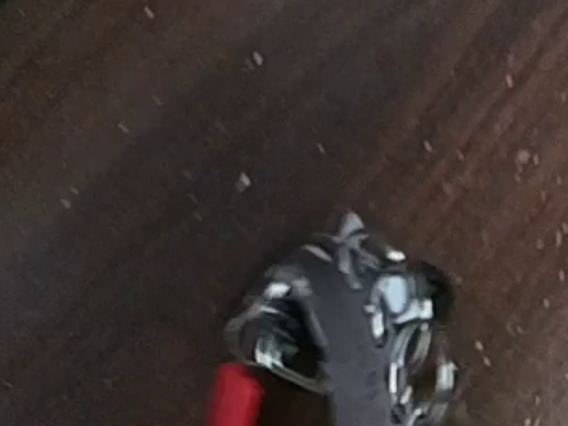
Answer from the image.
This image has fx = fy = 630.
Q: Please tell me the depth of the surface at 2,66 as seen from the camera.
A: The surface at 2,66 sits about 26.1 centimeters away.
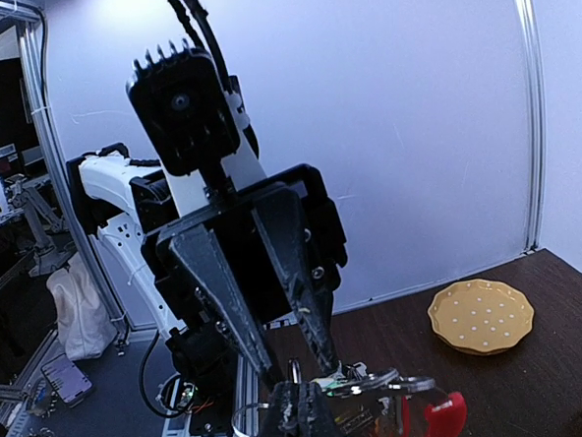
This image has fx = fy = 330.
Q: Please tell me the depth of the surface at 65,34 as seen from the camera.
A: The surface at 65,34 sits about 46.6 centimeters away.
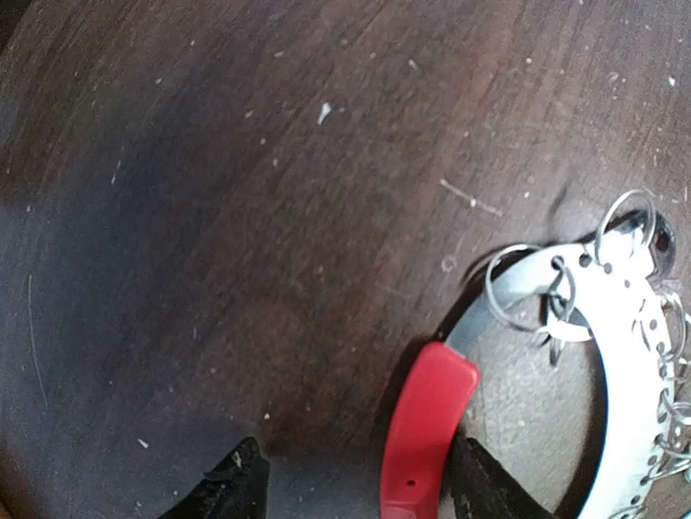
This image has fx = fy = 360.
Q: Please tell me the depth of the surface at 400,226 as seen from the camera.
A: The surface at 400,226 sits about 9.0 centimeters away.
